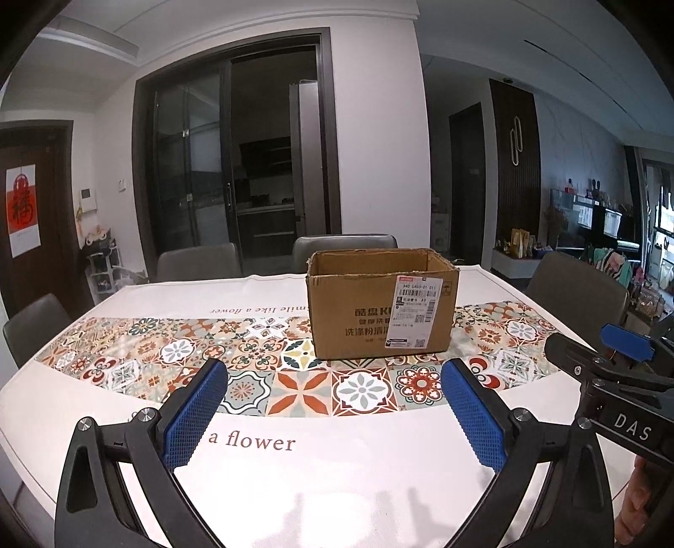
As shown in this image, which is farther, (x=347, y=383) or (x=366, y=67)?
(x=366, y=67)

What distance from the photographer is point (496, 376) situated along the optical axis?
0.342 m

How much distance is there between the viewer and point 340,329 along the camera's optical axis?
399 mm

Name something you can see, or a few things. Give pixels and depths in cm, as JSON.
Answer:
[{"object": "open brown cardboard box", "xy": [381, 304], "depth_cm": 38.2}, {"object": "table", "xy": [295, 485], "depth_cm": 21.6}]

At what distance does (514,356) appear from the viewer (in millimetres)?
376

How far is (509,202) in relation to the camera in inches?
86.80

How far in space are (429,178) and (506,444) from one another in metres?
1.705

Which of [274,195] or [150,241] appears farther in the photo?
[274,195]

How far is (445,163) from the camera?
3.306 meters

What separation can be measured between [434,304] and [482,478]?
265 mm

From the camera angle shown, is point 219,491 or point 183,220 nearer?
point 219,491

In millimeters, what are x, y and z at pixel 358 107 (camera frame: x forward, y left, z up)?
(1319, -150, 1107)

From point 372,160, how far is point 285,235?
7.183 feet

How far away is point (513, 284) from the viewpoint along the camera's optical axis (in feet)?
7.017

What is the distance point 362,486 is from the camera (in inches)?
8.38

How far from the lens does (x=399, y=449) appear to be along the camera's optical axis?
254 mm

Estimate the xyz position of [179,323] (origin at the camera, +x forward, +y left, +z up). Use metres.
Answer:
(0.569, 0.391, -0.092)

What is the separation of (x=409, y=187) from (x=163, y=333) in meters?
1.522
